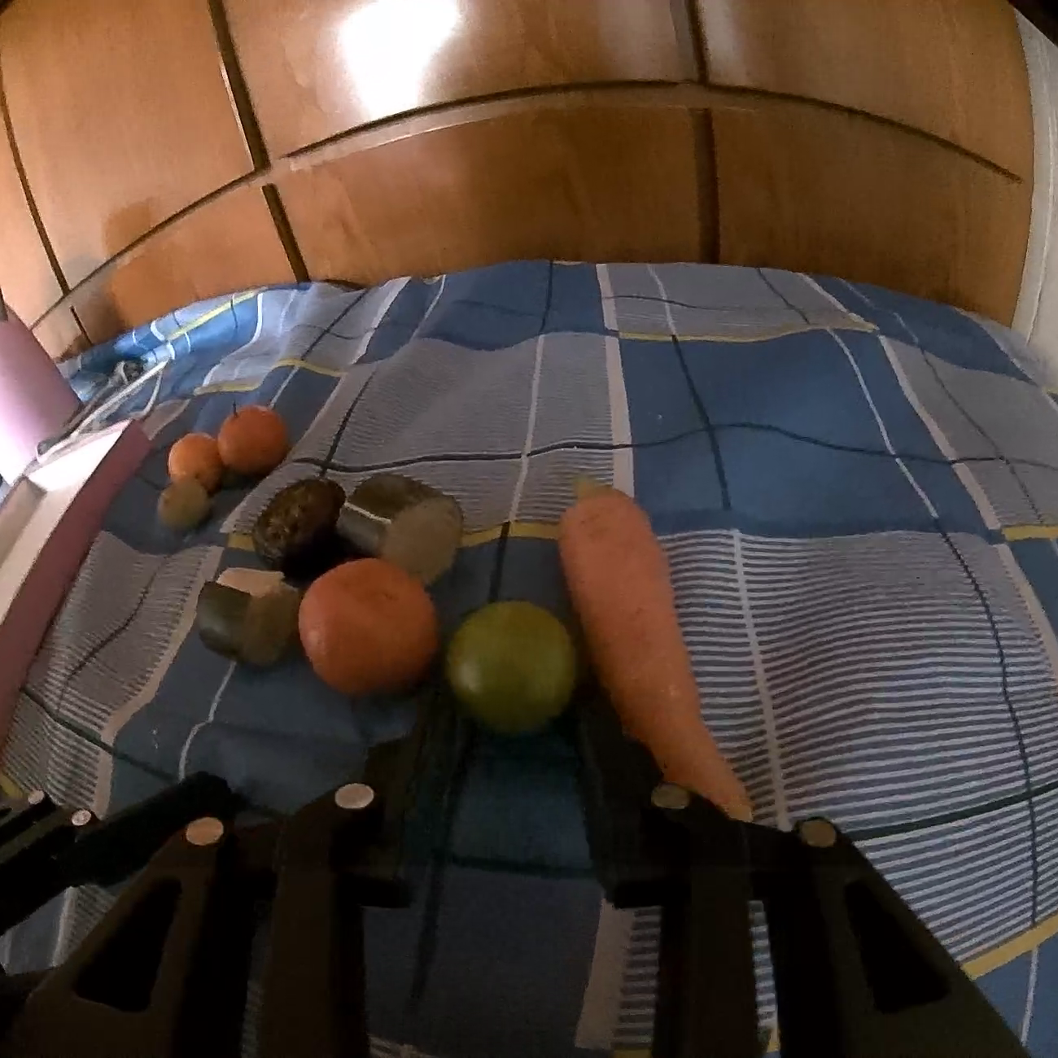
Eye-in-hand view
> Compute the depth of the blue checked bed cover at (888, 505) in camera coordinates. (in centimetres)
15.5 cm.
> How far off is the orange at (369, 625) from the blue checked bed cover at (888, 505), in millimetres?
191 mm.
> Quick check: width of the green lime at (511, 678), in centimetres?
3.1 cm.
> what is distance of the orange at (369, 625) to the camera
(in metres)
0.125 m.
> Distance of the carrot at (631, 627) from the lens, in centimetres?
12.1 cm.
